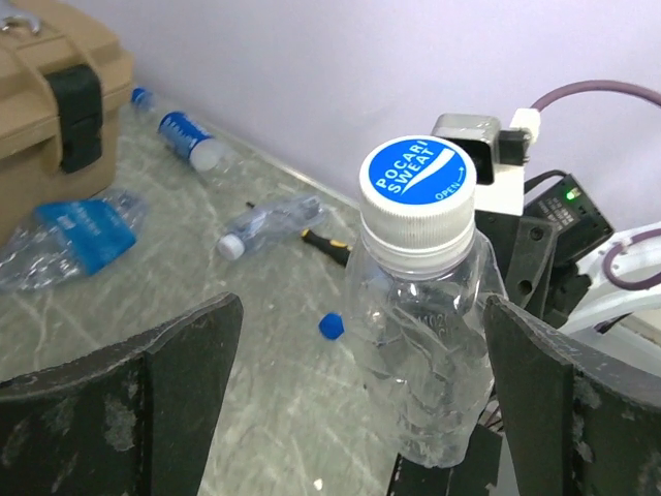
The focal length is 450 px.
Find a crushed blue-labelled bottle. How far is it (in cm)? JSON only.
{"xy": [77, 235], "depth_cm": 49.3}
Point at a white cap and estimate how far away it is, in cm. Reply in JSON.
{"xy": [229, 245], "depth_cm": 56.6}
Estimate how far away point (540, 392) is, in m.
0.10
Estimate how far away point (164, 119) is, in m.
0.65
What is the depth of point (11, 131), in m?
0.37
